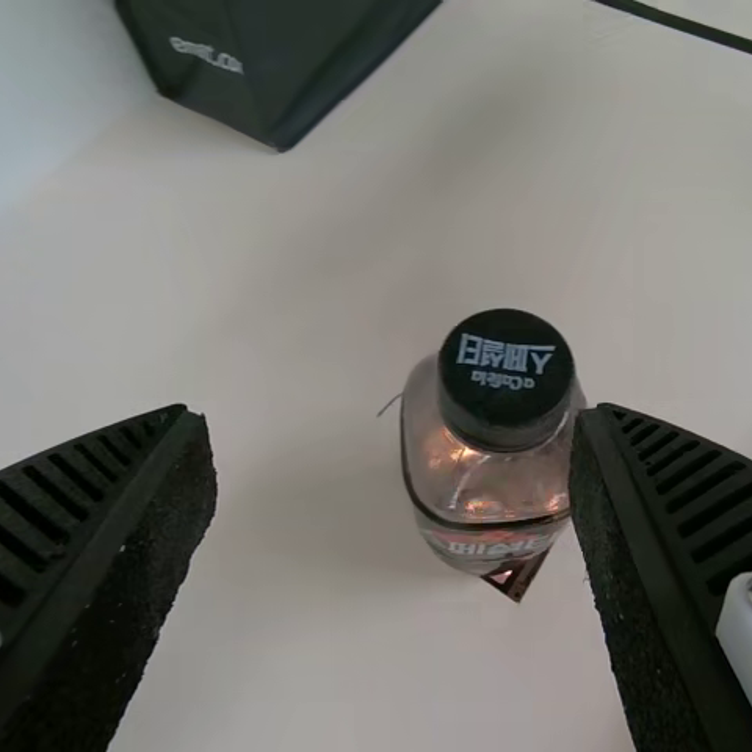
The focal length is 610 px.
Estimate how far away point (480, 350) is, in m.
0.174
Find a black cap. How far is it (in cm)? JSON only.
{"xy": [506, 367], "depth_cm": 17.1}
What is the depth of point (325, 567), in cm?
30.9
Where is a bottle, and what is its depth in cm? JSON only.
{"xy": [489, 406], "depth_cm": 16.6}
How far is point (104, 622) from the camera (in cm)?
7.7
